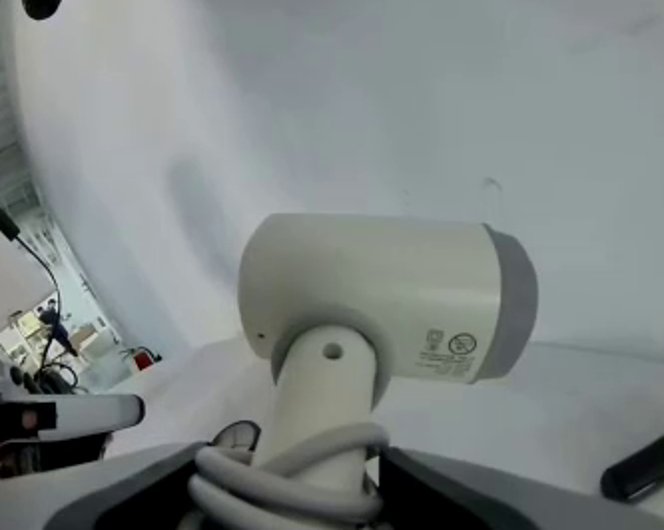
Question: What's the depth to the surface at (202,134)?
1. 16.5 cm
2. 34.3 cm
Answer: 2

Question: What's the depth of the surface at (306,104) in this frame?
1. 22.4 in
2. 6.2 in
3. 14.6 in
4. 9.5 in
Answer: 4

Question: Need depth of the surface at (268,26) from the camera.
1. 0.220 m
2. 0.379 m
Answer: 1

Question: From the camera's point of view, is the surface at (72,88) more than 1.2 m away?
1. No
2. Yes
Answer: 1

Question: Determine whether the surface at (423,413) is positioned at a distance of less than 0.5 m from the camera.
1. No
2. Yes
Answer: 2

